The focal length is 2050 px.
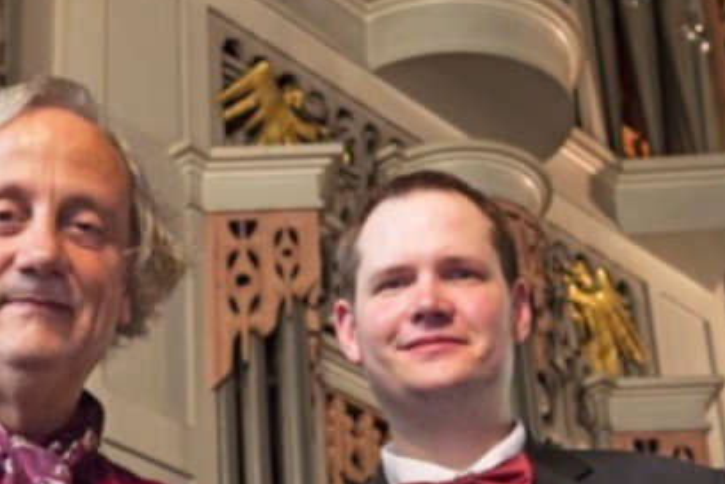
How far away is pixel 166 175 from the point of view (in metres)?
4.20

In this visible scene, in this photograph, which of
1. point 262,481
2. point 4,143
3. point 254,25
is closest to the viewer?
point 4,143

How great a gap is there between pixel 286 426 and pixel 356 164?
41.0 inches

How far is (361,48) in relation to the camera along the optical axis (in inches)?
201

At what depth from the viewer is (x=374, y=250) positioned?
240 centimetres

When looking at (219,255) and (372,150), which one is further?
(372,150)

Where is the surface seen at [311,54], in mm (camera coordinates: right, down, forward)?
(-121, -445, 4874)

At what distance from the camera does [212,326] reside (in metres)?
4.02

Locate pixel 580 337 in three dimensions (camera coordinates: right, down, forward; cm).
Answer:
(55, 24, 519)

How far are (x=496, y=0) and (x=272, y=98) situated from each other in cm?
72

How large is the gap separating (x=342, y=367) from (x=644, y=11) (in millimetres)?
2403

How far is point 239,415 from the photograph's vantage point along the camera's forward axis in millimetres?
3942

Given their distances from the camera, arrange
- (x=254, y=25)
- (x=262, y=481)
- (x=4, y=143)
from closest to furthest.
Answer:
(x=4, y=143), (x=262, y=481), (x=254, y=25)

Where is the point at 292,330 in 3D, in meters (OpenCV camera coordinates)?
(-0.14, 0.17, 4.03)

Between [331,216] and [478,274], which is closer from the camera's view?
[478,274]

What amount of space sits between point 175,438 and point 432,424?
1576 mm

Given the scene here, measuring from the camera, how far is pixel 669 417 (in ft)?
16.9

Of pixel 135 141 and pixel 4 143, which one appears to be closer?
pixel 4 143

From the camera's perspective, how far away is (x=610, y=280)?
5608 millimetres

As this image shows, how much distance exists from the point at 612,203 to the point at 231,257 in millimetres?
1953

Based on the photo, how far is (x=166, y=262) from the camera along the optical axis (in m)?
2.18

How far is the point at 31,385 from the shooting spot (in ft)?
6.42

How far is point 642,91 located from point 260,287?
2.45 metres
